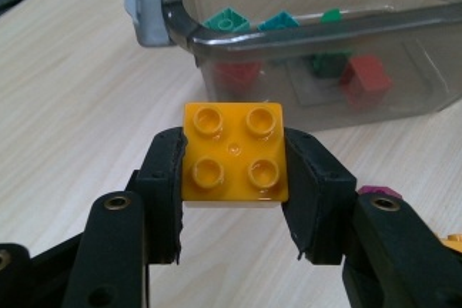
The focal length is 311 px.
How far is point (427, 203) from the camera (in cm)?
22.0
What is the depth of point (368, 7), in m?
0.306
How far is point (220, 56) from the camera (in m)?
0.135
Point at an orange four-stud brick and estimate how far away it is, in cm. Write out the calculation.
Pixel: (234, 154)
Edges: (235, 103), (235, 201)
Size in pixels = 201 − 103 = 98 px
True size ≈ 3.1 cm
Distance from the camera = focal length × true size / size in pixels = 311 × 3.1 / 98 = 9.8 cm
